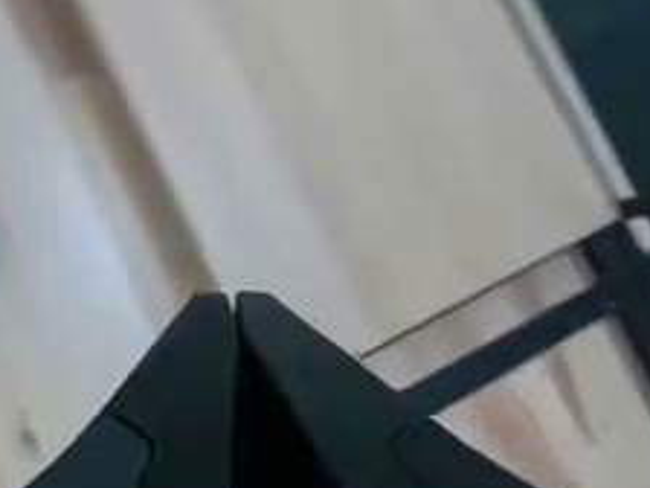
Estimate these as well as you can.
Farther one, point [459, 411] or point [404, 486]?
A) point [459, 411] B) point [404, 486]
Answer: A
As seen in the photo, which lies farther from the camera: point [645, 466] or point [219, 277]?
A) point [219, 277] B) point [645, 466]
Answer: B
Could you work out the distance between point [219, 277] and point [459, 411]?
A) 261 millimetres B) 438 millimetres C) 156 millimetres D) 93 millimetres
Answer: C
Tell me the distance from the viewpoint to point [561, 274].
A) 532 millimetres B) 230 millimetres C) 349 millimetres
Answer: A
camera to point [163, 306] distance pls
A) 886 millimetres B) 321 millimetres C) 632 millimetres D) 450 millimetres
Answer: D
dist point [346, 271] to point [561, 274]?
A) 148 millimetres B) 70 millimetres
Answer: A
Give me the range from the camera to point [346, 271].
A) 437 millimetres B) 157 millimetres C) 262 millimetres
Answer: A
